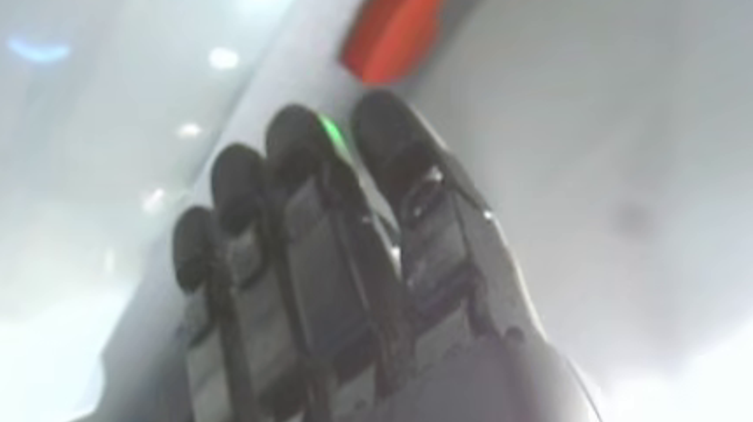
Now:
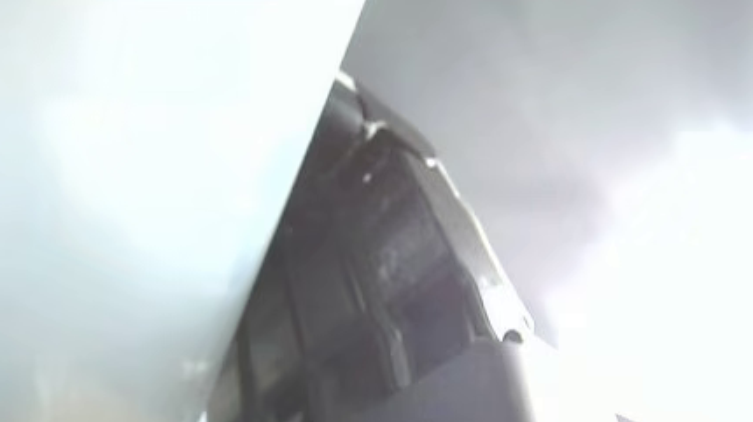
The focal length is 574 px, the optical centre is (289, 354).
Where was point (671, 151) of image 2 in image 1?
[616, 405]
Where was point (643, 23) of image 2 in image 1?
[597, 299]
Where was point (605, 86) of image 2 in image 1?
[563, 342]
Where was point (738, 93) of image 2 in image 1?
[671, 369]
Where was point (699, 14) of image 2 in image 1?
[641, 302]
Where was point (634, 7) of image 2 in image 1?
[590, 286]
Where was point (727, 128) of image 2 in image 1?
[663, 395]
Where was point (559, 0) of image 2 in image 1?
[531, 269]
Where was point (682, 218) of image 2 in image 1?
out of view
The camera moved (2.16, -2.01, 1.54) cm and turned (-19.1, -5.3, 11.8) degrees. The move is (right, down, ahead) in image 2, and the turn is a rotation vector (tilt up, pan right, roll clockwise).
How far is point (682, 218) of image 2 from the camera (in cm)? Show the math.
Match in image 1: out of view, so can't triangulate
Estimated depth ≈ 34.6 cm
